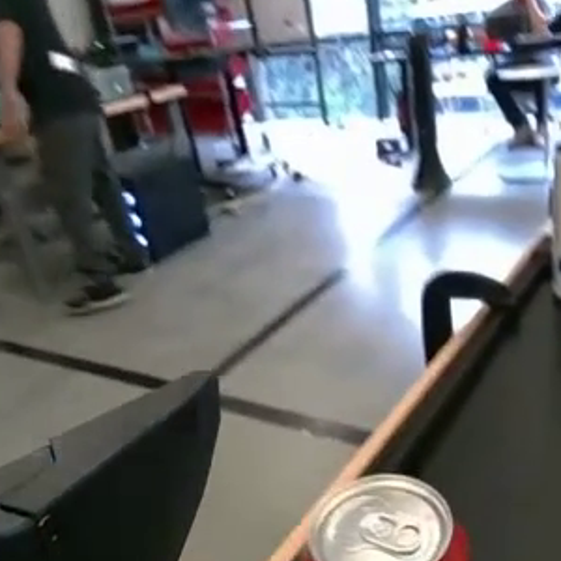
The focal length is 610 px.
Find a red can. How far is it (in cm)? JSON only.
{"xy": [384, 552], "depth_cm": 21.8}
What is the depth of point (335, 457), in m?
1.65
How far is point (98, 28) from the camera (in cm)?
372.7
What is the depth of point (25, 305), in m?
2.85
